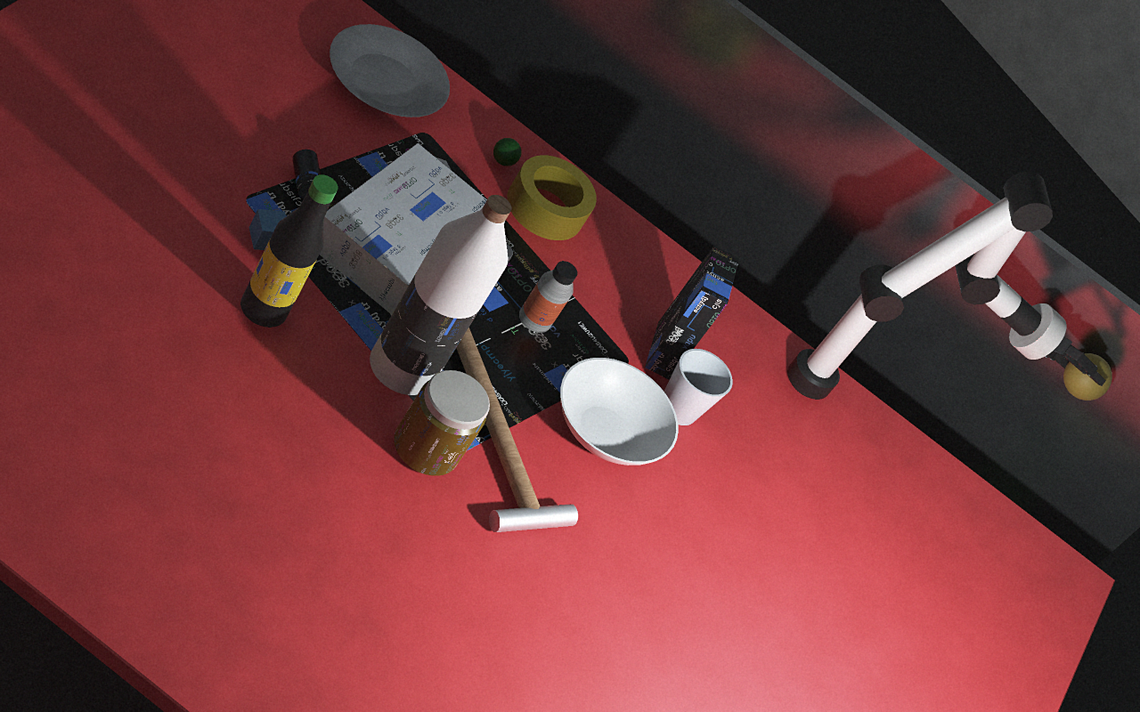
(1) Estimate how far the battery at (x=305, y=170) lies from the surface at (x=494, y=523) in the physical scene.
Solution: roughly 0.55 m
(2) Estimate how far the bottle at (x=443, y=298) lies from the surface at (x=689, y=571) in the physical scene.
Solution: roughly 0.47 m
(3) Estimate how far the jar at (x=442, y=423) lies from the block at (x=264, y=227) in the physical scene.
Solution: roughly 0.37 m
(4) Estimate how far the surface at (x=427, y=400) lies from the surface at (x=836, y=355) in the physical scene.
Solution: roughly 0.67 m
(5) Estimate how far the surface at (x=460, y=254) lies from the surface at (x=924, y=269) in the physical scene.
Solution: roughly 0.67 m
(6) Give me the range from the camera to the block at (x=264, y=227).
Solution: roughly 2.48 m
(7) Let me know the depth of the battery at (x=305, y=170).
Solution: roughly 2.58 m
